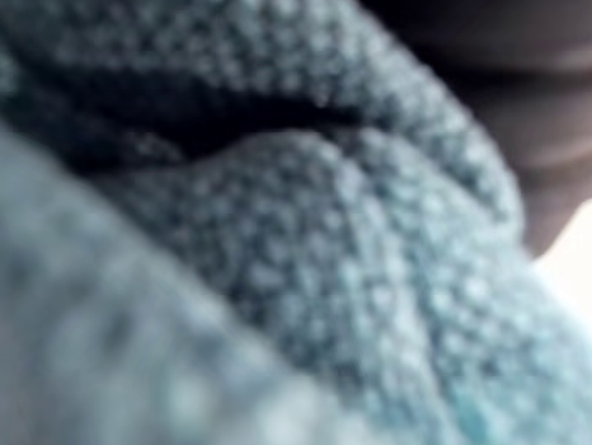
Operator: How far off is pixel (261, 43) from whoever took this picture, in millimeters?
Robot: 59 mm, roughly.
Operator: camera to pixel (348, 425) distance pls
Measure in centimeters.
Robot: It's roughly 8.2 cm from the lens.
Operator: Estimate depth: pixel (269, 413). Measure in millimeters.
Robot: Close to 73 mm.
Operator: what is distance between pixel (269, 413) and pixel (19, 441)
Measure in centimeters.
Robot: Estimated: 4.0 cm.
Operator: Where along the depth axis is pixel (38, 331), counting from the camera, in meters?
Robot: Its depth is about 0.059 m.
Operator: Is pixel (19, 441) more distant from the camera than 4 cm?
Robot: yes
